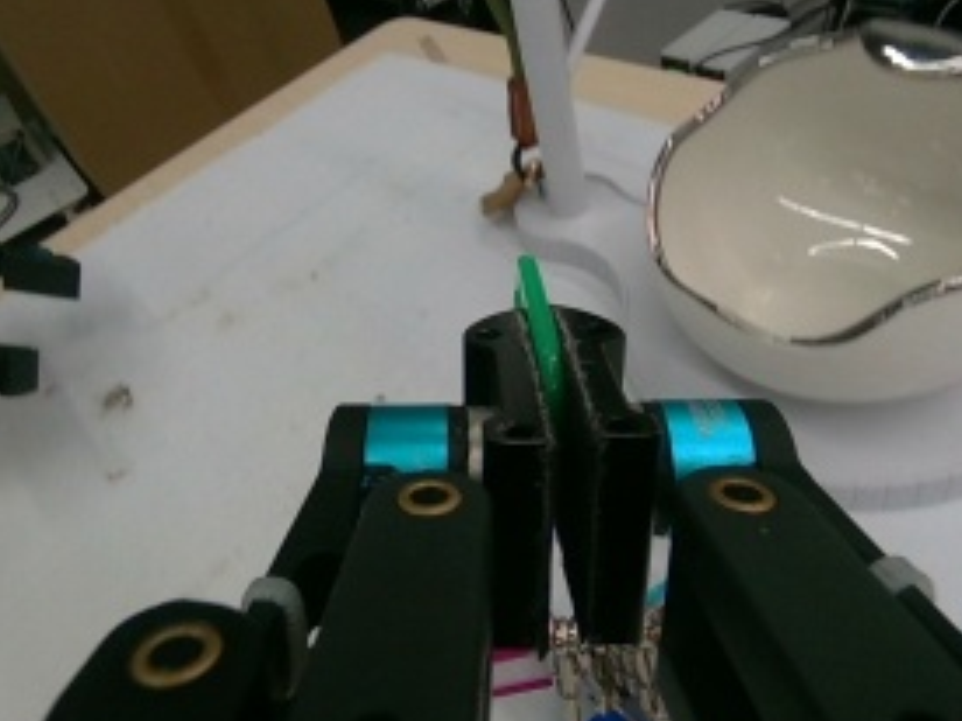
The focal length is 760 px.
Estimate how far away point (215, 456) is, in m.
0.362
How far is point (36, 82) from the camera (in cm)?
161.9
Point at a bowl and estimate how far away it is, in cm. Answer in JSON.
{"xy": [869, 180], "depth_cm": 29.7}
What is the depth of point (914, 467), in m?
0.256
